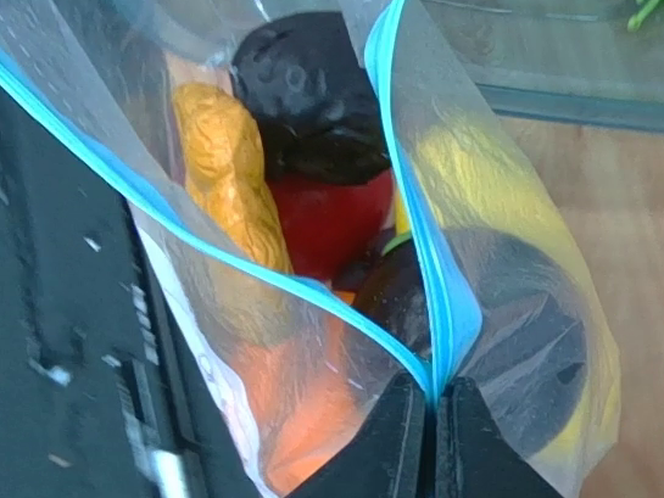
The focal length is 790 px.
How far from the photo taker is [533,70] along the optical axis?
0.393 m

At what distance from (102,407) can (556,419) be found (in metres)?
0.307

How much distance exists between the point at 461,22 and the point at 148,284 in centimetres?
21.3

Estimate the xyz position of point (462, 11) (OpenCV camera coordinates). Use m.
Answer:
(0.068, -0.121, 0.406)

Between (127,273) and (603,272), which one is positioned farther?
(127,273)

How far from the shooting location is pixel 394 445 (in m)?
0.106

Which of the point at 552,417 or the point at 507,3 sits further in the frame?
the point at 507,3

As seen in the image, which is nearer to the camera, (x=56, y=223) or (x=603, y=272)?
(x=603, y=272)

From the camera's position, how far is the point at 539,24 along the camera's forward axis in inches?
15.51

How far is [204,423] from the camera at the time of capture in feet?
1.360

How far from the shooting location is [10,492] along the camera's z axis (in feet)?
1.385

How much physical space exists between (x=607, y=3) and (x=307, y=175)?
8.02 inches

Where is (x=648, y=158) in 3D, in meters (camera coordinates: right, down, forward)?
(0.156, -0.045, 0.374)

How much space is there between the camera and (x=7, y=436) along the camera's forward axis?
0.427m

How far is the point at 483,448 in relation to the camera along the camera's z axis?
4.00 inches

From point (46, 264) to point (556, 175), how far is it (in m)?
0.270

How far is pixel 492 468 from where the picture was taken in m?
0.094
